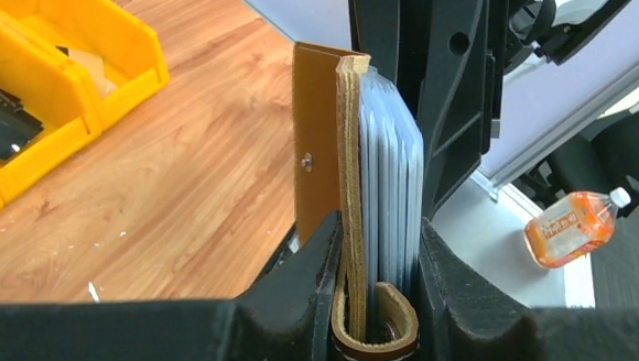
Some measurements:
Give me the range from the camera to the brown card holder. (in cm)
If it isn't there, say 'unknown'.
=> Around 10.0 centimeters.
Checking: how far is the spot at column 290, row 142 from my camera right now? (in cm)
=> Around 71.4 centimeters.
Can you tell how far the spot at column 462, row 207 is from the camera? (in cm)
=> Around 85.2 centimeters.
